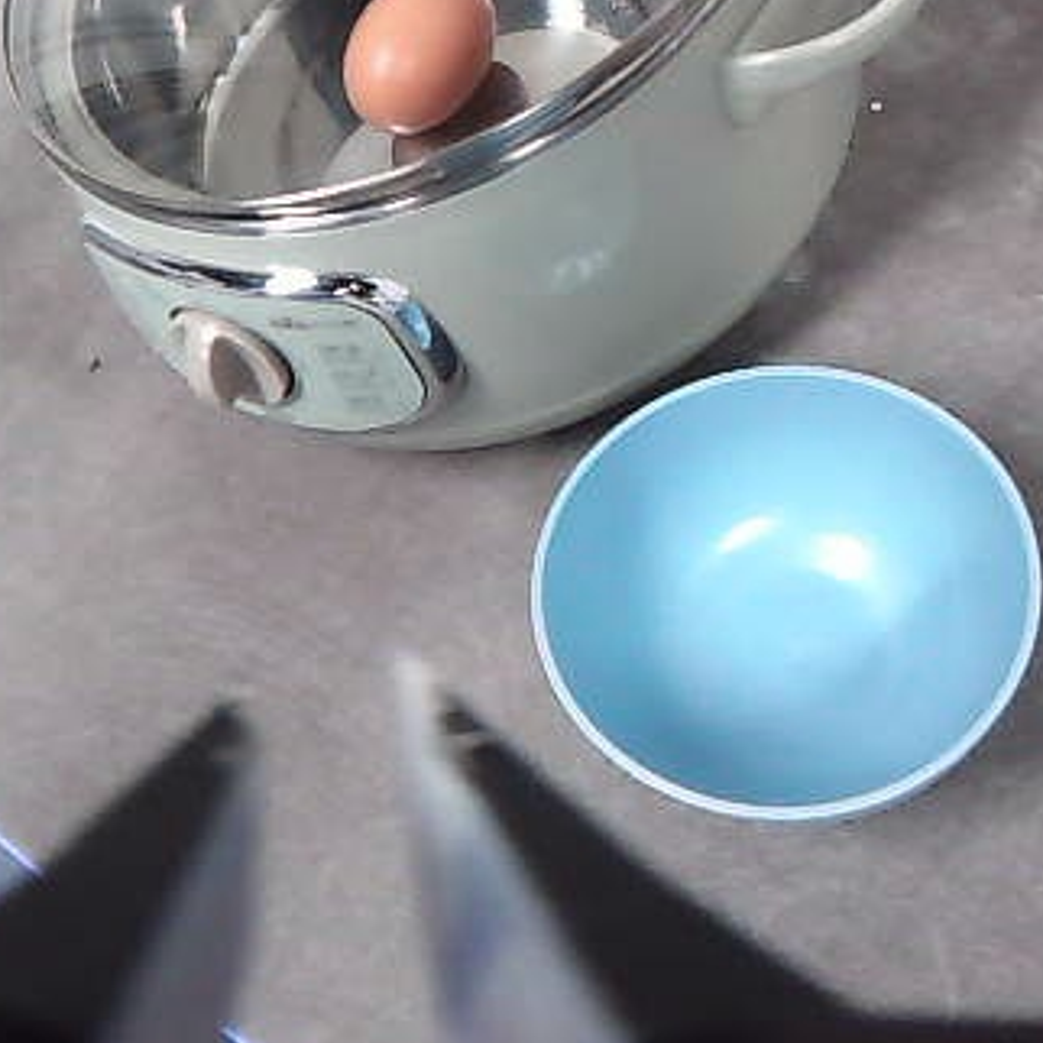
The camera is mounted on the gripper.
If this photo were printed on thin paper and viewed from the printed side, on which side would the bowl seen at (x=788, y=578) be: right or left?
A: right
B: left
A
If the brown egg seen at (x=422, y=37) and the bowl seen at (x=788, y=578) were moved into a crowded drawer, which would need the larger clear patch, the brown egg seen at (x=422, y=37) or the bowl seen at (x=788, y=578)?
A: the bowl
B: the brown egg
A
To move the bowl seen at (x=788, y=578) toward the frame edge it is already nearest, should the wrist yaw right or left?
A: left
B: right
A
